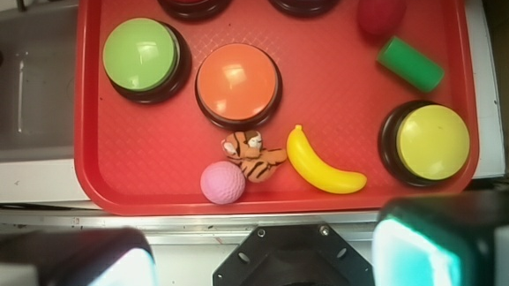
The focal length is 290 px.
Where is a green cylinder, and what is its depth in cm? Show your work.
Location: (399, 56)
Edge pixels: (384, 47), (438, 83)
Span in pixels = √((438 − 384)² + (83 − 47)²) = 65 px
Actual span ≈ 6.4 cm
Distance from the camera = focal length × actual span ÷ span in pixels = 290 × 6.4 ÷ 65 = 28.6 cm
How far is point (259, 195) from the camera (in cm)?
29.3
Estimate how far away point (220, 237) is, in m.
0.297
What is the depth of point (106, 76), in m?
0.306
